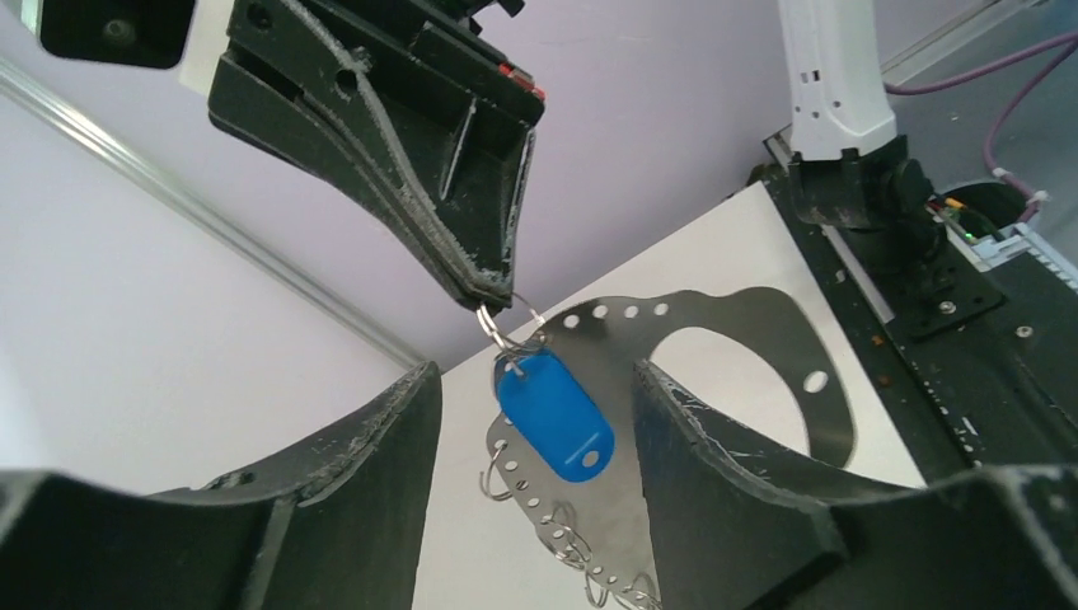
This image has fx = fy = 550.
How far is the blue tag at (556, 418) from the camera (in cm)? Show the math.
Physical span: about 2.2 cm
Edges: (529, 441), (586, 394)
Apparent span = sqrt((586 - 529)^2 + (441 - 394)^2) = 74 px
Depth = focal length * physical span / apparent span = 550 * 2.2 / 74 = 16.4 cm
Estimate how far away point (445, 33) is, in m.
0.187
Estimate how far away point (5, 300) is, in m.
0.619
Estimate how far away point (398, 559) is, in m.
0.103
